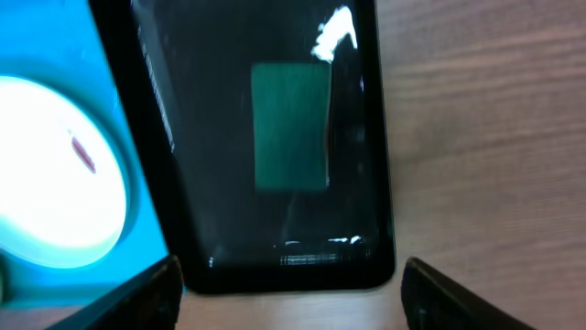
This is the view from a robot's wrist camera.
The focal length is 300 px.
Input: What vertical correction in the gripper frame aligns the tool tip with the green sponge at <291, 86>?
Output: 3.4 cm up.
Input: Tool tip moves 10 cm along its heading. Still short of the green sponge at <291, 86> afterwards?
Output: Yes.
